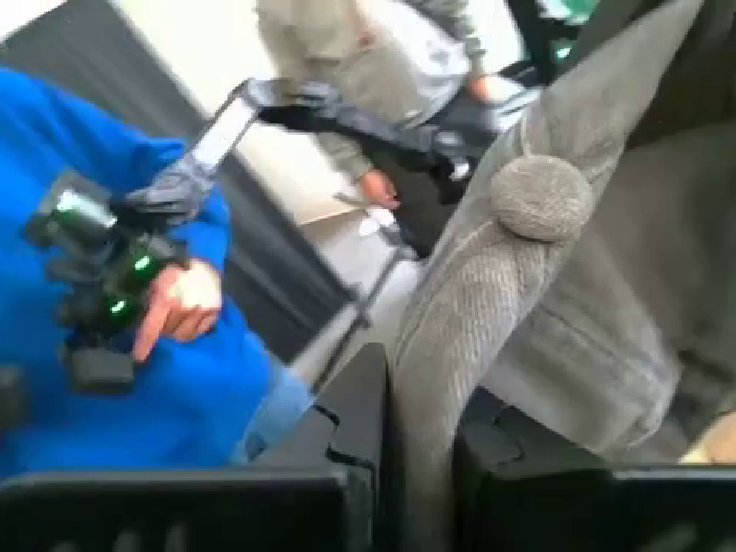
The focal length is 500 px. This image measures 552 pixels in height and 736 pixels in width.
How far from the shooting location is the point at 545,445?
0.206ft

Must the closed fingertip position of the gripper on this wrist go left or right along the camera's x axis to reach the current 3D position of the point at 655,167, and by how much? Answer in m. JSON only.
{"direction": "right", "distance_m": 0.070}

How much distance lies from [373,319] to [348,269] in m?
0.688

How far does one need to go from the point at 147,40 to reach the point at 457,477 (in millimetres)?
2247

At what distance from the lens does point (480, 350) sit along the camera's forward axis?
0.077 m

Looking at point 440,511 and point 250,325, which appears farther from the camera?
point 250,325

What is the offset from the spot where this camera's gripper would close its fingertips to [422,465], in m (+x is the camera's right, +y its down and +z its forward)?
(0.001, 0.010, -0.036)

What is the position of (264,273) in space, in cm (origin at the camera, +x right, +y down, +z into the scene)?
(-50.3, -1.2, 238.7)

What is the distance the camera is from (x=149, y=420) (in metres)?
0.663

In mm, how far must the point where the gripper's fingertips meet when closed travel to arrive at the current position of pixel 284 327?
2455

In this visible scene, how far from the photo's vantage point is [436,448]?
0.244 feet

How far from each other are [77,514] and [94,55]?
2197 millimetres

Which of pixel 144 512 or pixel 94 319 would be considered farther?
pixel 94 319

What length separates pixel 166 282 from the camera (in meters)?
0.581

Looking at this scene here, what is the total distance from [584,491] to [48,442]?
74.6 centimetres

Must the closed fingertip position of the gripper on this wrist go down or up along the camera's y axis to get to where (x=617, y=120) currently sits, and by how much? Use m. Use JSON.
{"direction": "up", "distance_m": 0.047}

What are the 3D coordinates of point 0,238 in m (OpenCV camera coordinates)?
(-0.454, -0.046, 0.590)

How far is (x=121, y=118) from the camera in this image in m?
1.873

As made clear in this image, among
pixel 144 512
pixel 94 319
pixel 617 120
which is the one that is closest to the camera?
pixel 144 512

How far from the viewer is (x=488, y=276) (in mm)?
80

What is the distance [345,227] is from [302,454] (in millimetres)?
3636

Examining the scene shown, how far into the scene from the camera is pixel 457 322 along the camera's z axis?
0.259 ft

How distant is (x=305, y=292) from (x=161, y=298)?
6.440 ft

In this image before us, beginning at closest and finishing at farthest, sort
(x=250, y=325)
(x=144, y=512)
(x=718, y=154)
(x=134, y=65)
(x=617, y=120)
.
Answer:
(x=144, y=512) < (x=617, y=120) < (x=718, y=154) < (x=134, y=65) < (x=250, y=325)

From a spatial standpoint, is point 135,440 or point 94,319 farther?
point 135,440

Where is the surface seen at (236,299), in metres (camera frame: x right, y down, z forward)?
(-0.624, 0.112, 2.333)

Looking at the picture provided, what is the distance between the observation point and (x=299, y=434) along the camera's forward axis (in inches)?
2.52
